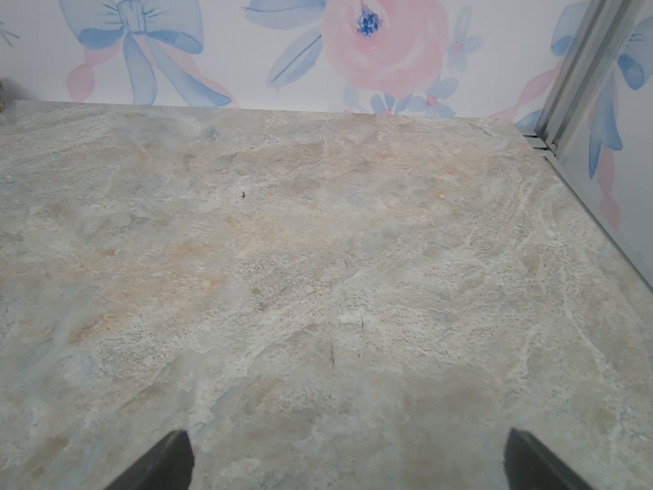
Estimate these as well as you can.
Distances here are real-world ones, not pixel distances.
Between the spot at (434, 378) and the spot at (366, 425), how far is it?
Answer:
~4.7 cm
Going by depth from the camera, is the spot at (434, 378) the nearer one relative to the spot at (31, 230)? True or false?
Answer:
true
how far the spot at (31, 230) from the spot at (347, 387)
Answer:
~25.6 cm
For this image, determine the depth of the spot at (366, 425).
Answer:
~16.6 cm
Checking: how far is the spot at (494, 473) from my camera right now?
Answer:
~15.1 cm
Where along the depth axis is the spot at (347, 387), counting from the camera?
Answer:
~18.0 cm
